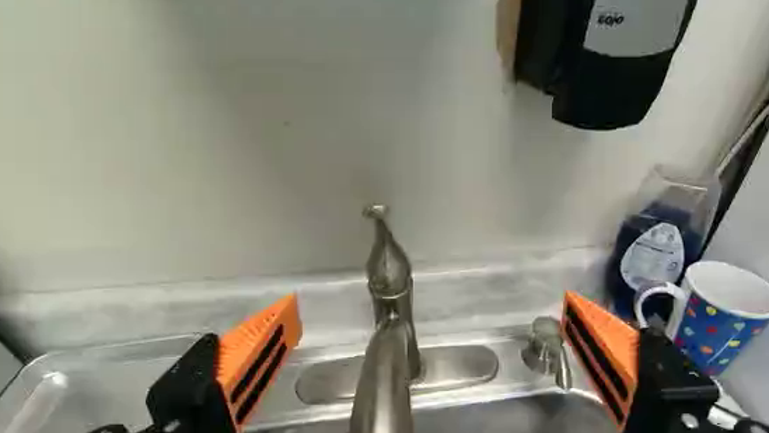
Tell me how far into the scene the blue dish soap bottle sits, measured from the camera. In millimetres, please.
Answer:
396 mm
